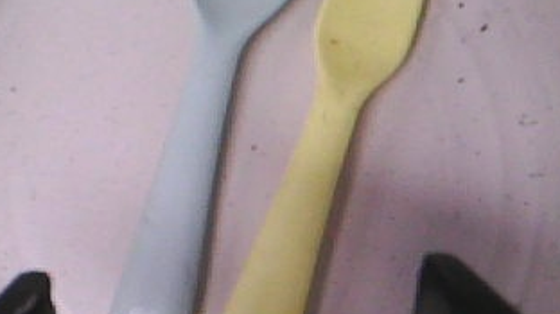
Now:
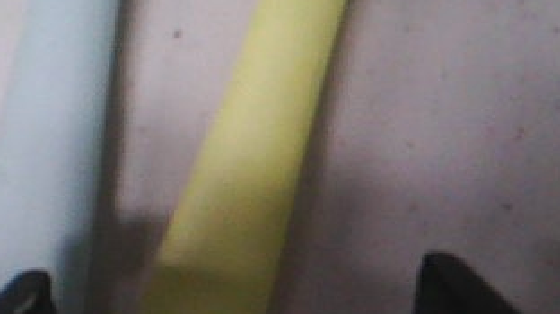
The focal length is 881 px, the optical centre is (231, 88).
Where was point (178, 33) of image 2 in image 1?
[254, 146]
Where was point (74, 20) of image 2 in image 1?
[196, 136]
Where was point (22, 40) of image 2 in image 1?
[164, 147]
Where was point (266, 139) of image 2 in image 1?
[305, 209]
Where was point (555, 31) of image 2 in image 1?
[478, 154]
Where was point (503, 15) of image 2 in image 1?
[447, 143]
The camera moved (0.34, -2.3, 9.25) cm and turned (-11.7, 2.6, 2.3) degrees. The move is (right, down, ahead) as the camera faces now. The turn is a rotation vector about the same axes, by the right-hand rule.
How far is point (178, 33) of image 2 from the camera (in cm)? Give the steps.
Match in image 1: (254, 146)
Lens distortion: small
Corrected for the turn = (254, 146) rotated by (11.7, -2.6, -2.3) degrees = (213, -35)
Parallax in y = -35 - 33 = -68 px
Pixels from centre = -35 - 88 = -123 px
Depth = (focal length * move down - pixels from centre * move ahead) / parallax = (881 * (-2.3) - (-123) * 9.25) / (-68) = (-2026.3 - (-1137.75)) / (-68) = -888.55 / (-68) = 13.1 cm
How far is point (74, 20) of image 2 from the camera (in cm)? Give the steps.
Match in image 1: (196, 136)
Lens distortion: small
Corrected for the turn = (196, 136) rotated by (11.7, -2.6, -2.3) degrees = (154, -43)
Parallax in x = 154 - 74 = 80 px
Pixels from centre = 154 - 231 = -77 px
Depth = (focal length * move right - pixels from centre * move ahead) / parallax = (881 * 0.34 - (-77) * 9.25) / 80 = (299.54 - (-712.25)) / 80 = 1011.79 / 80 = 12.6 cm
